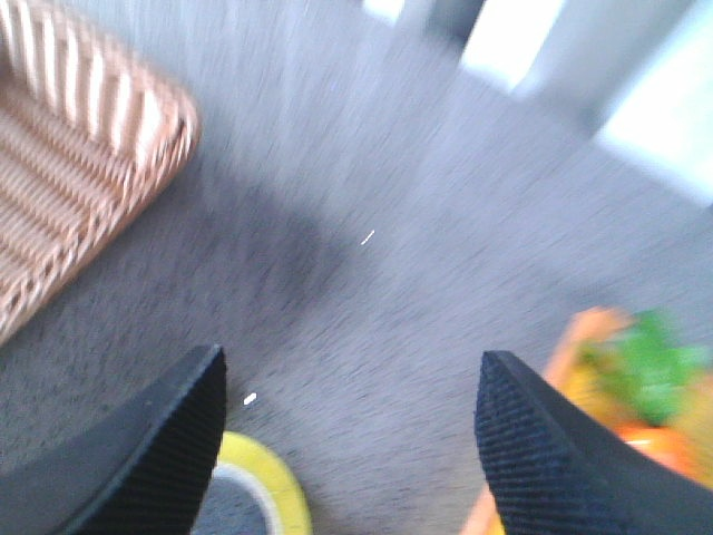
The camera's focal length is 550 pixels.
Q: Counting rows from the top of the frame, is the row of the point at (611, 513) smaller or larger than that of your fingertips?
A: Larger
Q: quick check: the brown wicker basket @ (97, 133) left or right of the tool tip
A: Left
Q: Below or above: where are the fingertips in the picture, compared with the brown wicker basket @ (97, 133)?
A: Below
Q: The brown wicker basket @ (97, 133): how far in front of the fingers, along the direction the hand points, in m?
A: 0.283 m
